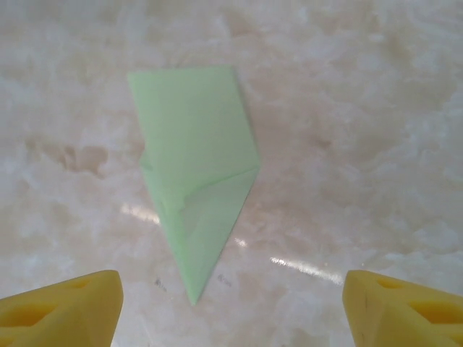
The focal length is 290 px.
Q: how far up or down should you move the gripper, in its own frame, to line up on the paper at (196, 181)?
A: The TCP, moving up or down in the gripper's frame to center on the paper at (196, 181), needs to go 0.044 metres down.
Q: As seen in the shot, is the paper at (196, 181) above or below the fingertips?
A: The paper at (196, 181) appears above the fingertips in the shot.
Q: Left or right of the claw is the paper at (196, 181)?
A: Aligning the TCP with the paper at (196, 181) requires a shift to the left.
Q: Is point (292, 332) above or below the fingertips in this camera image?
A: Point (292, 332) appears below the fingertips in the camera image.
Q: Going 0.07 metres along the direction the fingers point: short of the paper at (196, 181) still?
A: yes
